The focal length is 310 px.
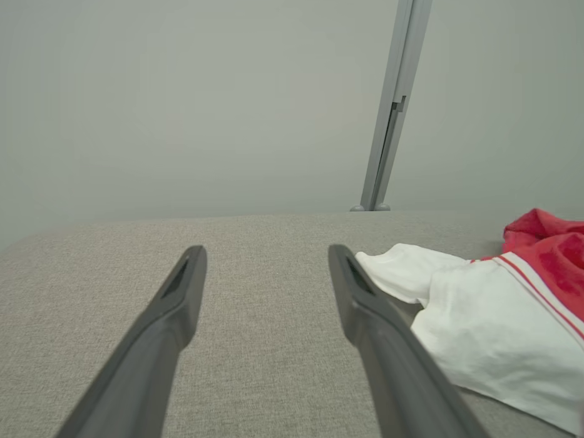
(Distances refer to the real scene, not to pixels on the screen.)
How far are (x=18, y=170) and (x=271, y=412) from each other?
2.474ft

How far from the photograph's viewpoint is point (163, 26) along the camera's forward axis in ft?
1.83

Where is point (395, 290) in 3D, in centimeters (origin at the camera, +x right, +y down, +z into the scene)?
(9.8, 6.8, 29.5)

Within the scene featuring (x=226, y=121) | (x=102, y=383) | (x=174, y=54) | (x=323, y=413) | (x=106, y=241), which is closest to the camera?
(x=102, y=383)

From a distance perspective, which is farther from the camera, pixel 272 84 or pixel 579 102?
pixel 579 102

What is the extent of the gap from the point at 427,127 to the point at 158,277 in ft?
2.27

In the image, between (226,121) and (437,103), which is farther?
(437,103)

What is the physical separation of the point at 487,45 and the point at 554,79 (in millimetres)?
207

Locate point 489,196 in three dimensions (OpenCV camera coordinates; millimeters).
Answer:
(543, -62, 868)

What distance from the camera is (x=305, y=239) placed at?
1.281 feet

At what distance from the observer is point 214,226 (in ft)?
1.36

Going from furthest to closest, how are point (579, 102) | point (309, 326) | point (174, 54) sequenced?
point (579, 102) → point (174, 54) → point (309, 326)

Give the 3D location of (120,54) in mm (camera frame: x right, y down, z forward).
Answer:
(-323, -311, 563)

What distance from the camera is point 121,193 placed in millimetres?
683

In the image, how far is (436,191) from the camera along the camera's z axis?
83.8 centimetres

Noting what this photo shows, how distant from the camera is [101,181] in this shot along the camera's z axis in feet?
2.17

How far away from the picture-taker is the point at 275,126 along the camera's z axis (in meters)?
0.68

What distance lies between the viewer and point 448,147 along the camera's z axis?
30.75 inches

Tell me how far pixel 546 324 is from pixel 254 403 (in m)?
0.20

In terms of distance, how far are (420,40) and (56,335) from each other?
30.72 inches

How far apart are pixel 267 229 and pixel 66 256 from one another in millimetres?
247

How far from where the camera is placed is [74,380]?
202 mm

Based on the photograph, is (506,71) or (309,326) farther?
(506,71)
